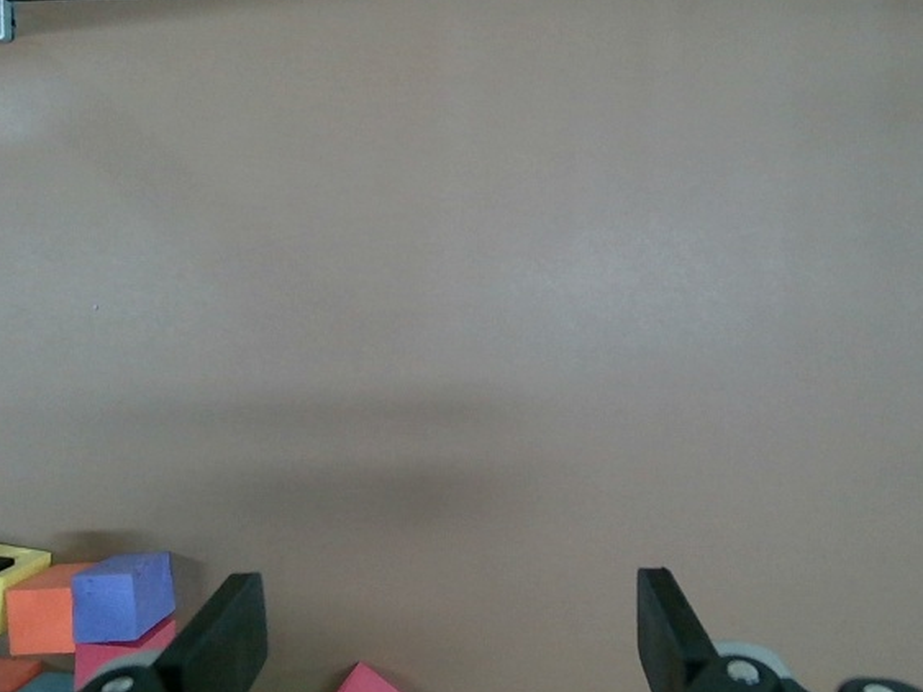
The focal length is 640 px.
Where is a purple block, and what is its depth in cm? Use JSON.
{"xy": [123, 594], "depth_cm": 55.6}
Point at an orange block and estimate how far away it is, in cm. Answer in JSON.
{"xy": [36, 602], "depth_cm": 56.1}
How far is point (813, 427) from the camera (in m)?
0.593
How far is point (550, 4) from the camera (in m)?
0.597
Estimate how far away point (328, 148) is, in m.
0.611
